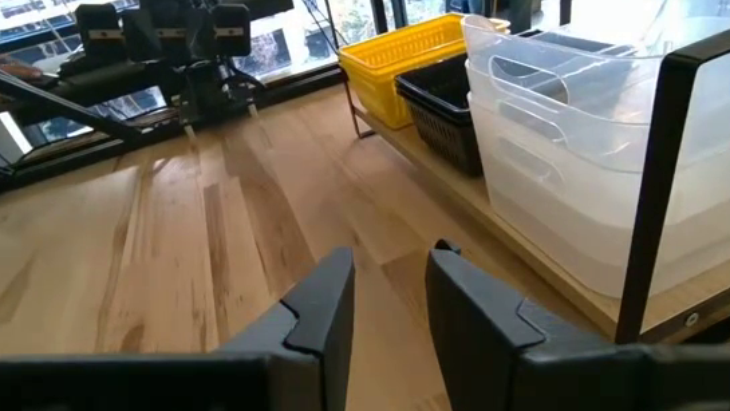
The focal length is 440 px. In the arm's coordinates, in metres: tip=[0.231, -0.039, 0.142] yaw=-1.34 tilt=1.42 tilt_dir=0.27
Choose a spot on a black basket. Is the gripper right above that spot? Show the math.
Black basket: pixel (454, 142)
Where the gripper would land: below the picture
Error right in the picture ~ 0.054 m
Error up in the picture ~ 0.220 m
Picture right, in the arm's axes = (cos(yaw), sin(yaw)) = (cos(-1.34), sin(-1.34)) = (0.229, -0.973)
Picture up, in the arm's axes = (-sin(yaw), cos(yaw)) = (0.973, 0.229)
Move = error right * picture right + error up * picture up = 0.054 * (0.229, -0.973) + 0.220 * (0.973, 0.229) = (0.226, -0.002) m
New position = tip + move = (0.231, -0.039) + (0.226, -0.002) = (0.457, -0.041) m
Length of the move = sqrt(0.226**2 + (-0.002)**2) = 0.226 m
Lined up (within 0.02 m)? 0.226 >= 0.02, so no
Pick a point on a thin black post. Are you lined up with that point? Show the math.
Thin black post: pixel (686, 59)
Where the gripper would land: below the picture
Error right in the picture ~ 0.099 m
Error up in the picture ~ 0.051 m
Picture right, in the arm's axes = (cos(yaw), sin(yaw)) = (cos(-1.34), sin(-1.34)) = (0.229, -0.973)
Picture up, in the arm's axes = (-sin(yaw), cos(yaw)) = (0.973, 0.229)
Move = error right * picture right + error up * picture up = 0.099 * (0.229, -0.973) + 0.051 * (0.973, 0.229) = (0.072, -0.085) m
New position = tip + move = (0.231, -0.039) + (0.072, -0.085) = (0.303, -0.124) m
Length of the move = sqrt(0.072**2 + (-0.085)**2) = 0.111 m
Lined up (within 0.02 m)? 0.111 >= 0.02, so no
